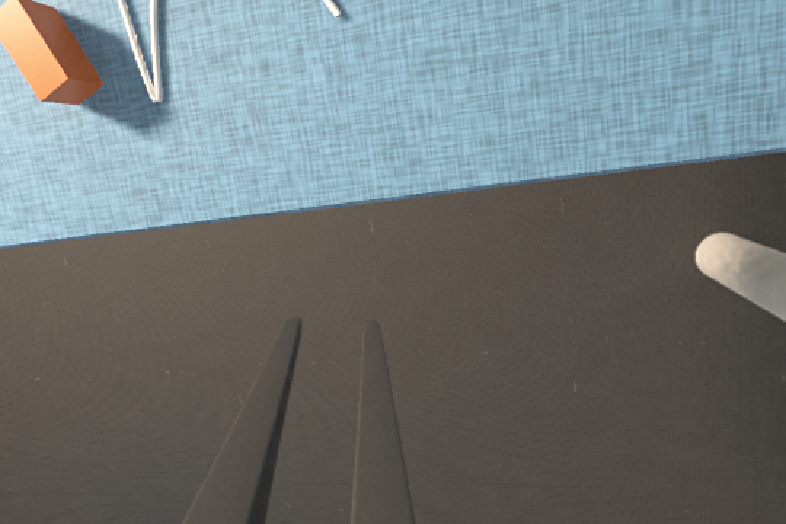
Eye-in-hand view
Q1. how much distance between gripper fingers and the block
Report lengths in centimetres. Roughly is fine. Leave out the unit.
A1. 24

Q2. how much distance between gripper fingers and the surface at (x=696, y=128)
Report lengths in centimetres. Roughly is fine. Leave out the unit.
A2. 20

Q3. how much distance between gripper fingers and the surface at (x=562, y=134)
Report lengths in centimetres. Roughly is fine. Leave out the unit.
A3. 17

